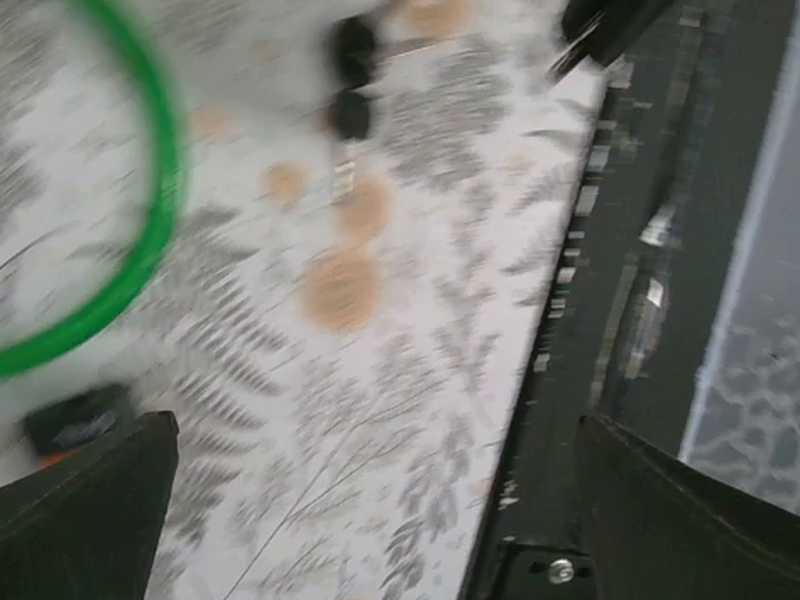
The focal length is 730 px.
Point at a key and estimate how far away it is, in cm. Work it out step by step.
Pixel: (349, 112)
Edge pixels: (350, 90), (350, 195)
Span in the image = 195 - 90 = 105 px
Physical span ≈ 4.7 cm
Distance = focal length * physical span / span in the image = 730 * 4.7 / 105 = 32.7 cm
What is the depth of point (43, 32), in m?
0.286
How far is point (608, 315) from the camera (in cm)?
41.6
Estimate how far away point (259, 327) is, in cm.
33.7
